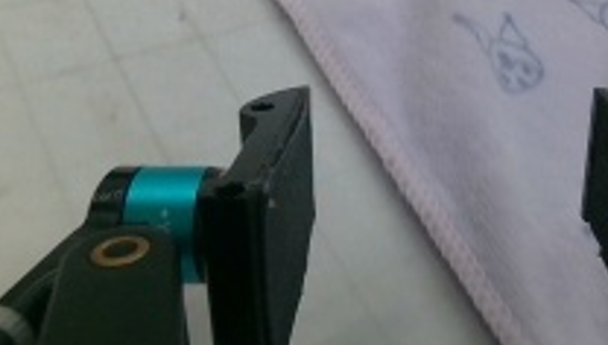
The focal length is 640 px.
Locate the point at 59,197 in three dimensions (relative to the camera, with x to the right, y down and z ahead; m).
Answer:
(-0.045, 0.004, 0.127)

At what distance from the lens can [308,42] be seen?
160 millimetres

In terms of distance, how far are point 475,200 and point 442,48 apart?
0.048 m

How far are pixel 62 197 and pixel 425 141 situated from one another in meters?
0.078

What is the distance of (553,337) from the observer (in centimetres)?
12.5

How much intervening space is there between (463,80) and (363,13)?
1.30 inches

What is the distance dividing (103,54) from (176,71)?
0.65 inches

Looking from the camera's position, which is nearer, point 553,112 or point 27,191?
point 27,191

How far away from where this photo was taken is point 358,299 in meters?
0.124

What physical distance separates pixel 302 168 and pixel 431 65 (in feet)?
0.275

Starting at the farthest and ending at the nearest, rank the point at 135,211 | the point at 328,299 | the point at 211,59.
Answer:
the point at 211,59, the point at 328,299, the point at 135,211

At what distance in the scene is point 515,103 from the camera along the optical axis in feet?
0.525

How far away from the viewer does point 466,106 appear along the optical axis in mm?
156

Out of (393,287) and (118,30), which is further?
(118,30)

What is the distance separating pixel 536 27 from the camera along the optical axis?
7.05 inches

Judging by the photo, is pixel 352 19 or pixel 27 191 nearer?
pixel 27 191

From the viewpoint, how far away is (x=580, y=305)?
0.130 m

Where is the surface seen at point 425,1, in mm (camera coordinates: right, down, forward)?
(35, -49, 177)

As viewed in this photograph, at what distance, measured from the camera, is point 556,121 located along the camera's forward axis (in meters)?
0.159

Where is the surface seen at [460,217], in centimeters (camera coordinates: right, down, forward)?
(3.4, 1.0, 13.8)

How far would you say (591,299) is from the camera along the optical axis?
0.429 feet

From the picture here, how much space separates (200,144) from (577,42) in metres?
0.115

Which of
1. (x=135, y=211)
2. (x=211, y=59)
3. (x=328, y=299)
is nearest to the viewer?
(x=135, y=211)
